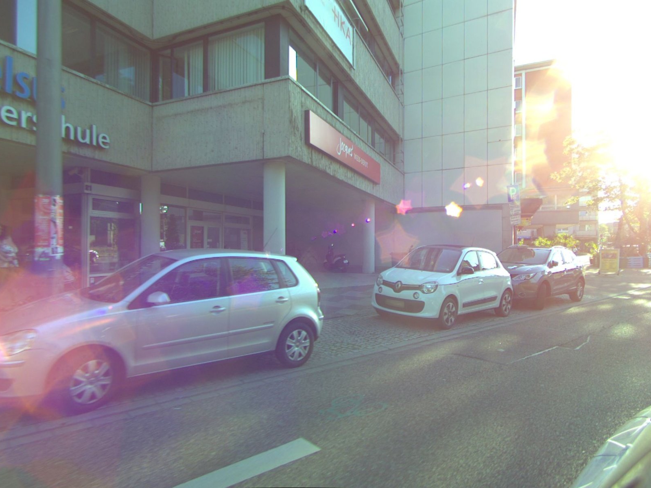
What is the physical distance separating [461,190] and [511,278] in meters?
14.0

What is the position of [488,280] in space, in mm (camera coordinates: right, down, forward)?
(3405, 744, 8811)

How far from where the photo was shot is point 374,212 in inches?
784

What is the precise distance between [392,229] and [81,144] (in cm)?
1779

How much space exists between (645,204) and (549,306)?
35489 mm

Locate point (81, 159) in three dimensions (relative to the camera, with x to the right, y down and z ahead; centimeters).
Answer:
(-666, -221, 1053)

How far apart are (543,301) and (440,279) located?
4562mm

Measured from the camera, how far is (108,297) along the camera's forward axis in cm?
406

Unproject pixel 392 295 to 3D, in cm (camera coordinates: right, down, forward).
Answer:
(131, 98, 813)

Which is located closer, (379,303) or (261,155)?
(379,303)

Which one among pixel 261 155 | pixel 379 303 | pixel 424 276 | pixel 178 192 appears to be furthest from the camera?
pixel 178 192

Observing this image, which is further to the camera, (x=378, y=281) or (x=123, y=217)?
(x=123, y=217)

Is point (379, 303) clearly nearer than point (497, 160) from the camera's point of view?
Yes

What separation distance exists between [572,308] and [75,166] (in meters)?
13.8

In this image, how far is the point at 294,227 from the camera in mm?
27503

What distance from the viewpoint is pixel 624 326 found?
806 cm

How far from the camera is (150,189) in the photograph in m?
12.7

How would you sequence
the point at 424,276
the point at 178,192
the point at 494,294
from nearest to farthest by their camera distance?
the point at 424,276 → the point at 494,294 → the point at 178,192

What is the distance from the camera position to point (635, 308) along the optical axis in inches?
420

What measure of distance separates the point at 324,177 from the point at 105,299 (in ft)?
34.6

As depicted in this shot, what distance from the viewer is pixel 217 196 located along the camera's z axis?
17126mm

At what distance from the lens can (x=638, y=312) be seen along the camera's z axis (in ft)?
32.9

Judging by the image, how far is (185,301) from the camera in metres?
5.54
